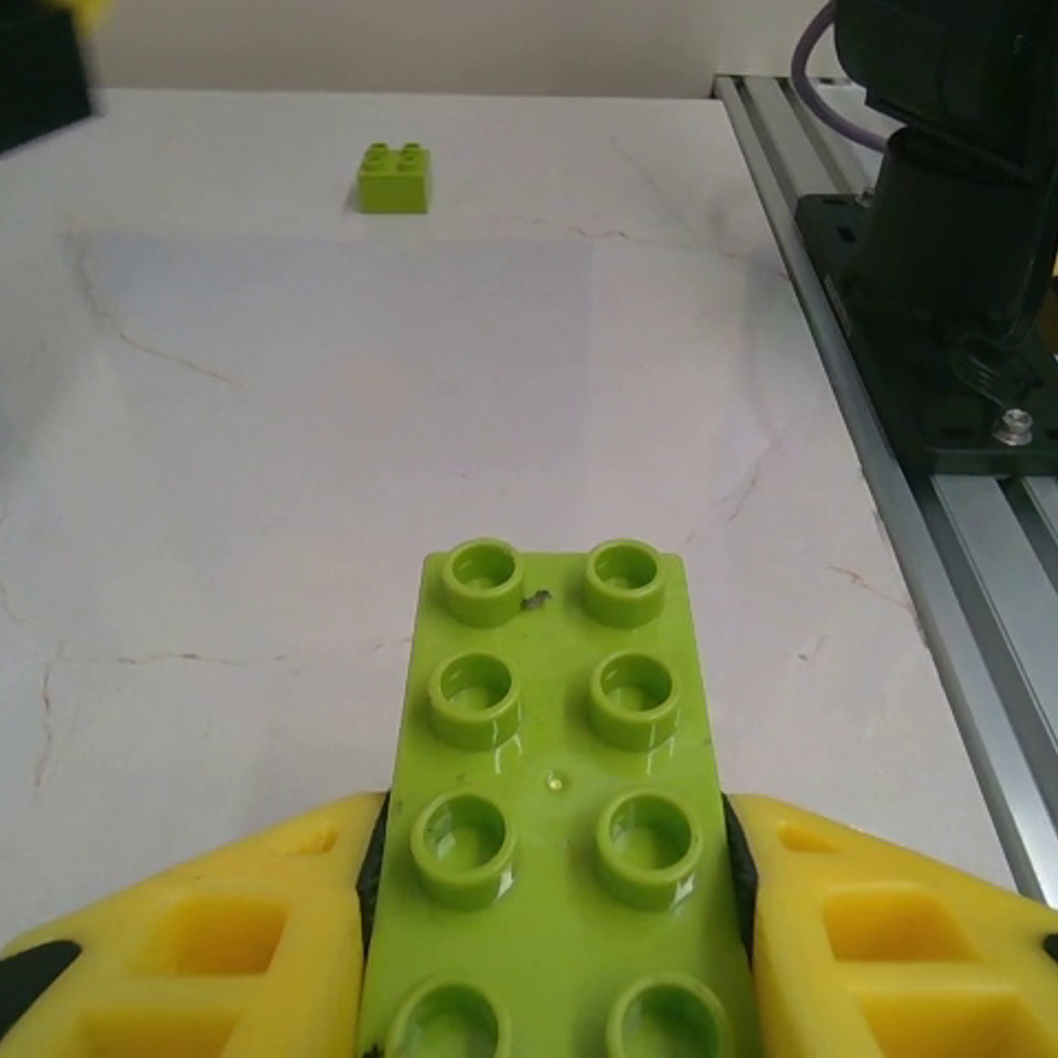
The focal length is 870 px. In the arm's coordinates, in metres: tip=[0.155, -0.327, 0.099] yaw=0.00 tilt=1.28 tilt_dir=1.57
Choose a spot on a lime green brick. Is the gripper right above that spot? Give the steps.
Lime green brick: pixel (558, 915)
Where the gripper would land: (562, 850)
Error right in the picture ≈ 0.000 m
Error up in the picture ≈ -0.014 m
Picture right, in the arm's axes = (cos(yaw), sin(yaw)) = (cos(0.00), sin(0.00)) = (1.000, 0.000)
Picture up, in the arm's axes = (-sin(yaw), cos(yaw)) = (0.000, 1.000)
Move = error right × picture right + error up × picture up = 0.000 × (1.000, 0.000) + (-0.014) × (0.000, 1.000) = (0.000, -0.014) m
New position = tip + move = (0.155, -0.327) + (0.000, -0.014) = (0.155, -0.341) m
Distance to move = √(0.000² + (-0.014)²) = 0.014 m
Lined up (within 0.02 m)? 0.014 < 0.02, so yes
